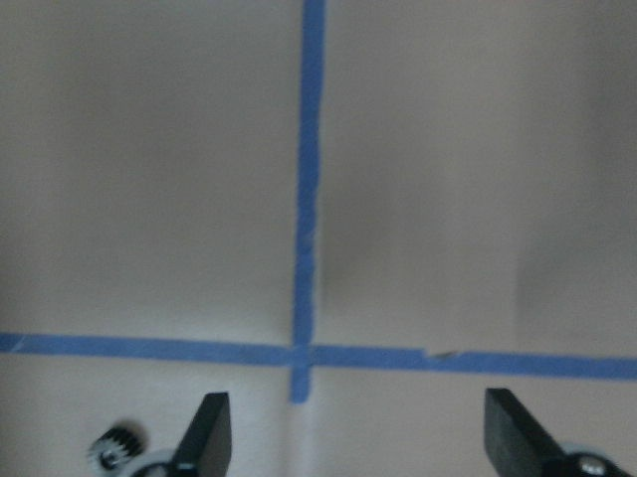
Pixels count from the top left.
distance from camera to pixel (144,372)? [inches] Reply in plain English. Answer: From the viewpoint of this photo, pixel (144,372) is 8.6 in away.
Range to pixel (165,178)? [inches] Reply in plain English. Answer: Relative to the camera, pixel (165,178) sits at a depth of 8.2 in.
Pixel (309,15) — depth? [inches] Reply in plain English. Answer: Along the camera's viewing axis, pixel (309,15) is 7.7 in out.
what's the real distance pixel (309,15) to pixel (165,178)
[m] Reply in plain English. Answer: The distance from pixel (309,15) to pixel (165,178) is 0.095 m.
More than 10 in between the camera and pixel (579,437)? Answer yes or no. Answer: No.
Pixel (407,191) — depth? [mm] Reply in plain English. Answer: From the viewpoint of this photo, pixel (407,191) is 199 mm away.
